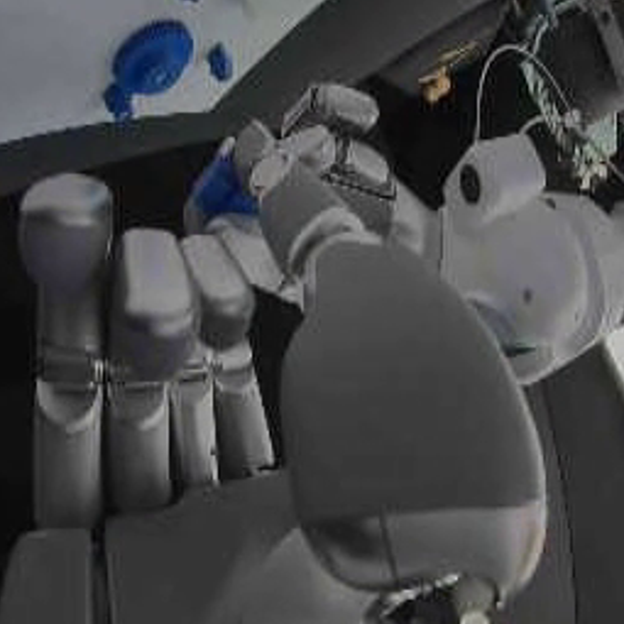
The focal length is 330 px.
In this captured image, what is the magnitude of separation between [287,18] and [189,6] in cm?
11.5

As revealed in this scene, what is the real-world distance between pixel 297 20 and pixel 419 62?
1358 millimetres

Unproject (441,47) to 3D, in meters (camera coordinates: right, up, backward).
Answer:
(0.592, 0.904, -1.198)

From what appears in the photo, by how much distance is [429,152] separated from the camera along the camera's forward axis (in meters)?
2.43

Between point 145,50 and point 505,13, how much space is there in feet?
5.24

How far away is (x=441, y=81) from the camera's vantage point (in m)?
1.68

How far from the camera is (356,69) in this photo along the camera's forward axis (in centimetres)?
53.2

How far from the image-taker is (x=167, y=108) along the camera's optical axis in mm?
281

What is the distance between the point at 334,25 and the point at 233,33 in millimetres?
153

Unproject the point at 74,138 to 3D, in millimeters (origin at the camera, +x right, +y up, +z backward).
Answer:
(-205, 120, -220)

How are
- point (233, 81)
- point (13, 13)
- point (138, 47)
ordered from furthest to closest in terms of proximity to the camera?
point (233, 81), point (138, 47), point (13, 13)

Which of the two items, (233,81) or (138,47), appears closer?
(138,47)

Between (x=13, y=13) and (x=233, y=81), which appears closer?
(x=13, y=13)

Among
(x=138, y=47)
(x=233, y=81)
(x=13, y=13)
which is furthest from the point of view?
(x=233, y=81)

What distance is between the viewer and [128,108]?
0.20m

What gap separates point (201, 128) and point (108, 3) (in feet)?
0.97

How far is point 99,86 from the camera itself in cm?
18.1

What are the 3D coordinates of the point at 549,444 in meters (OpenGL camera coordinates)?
(1.286, -0.580, -1.489)

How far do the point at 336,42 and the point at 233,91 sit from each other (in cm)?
14.9

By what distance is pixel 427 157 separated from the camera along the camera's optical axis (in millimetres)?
2464

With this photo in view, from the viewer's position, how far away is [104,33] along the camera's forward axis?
0.458ft

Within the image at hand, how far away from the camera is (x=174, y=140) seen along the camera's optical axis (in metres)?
0.39

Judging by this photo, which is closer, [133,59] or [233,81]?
[133,59]
